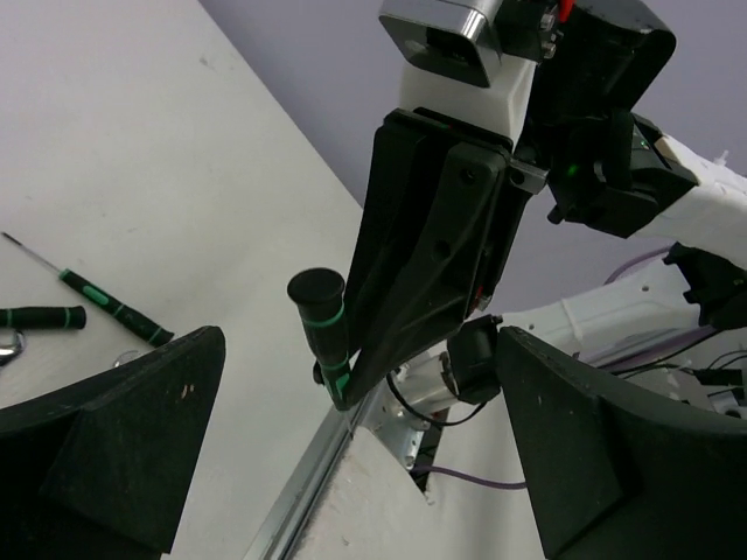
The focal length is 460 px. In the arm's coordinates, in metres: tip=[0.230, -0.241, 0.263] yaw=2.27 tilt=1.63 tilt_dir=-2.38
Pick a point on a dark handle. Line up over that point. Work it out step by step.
Dark handle: at (42, 316)
Where the gripper would land: (64, 520)
Error right in the picture ~ -0.073 m
Error up in the picture ~ 0.115 m
Picture right, in the arm's axes = (cos(yaw), sin(yaw)) = (cos(2.27), sin(2.27)) = (-0.644, 0.765)
Picture up, in the arm's axes = (-sin(yaw), cos(yaw)) = (-0.765, -0.644)
Move = error right * picture right + error up * picture up = -0.073 * (-0.644, 0.765) + 0.115 * (-0.765, -0.644) = (-0.041, -0.130) m
Goal = tip + move = (0.230, -0.241) + (-0.041, -0.130) = (0.189, -0.371) m
Distance to move = sqrt((-0.041)**2 + (-0.130)**2) = 0.136 m
Lined up already (within 0.02 m)? 0.136 >= 0.02, so no
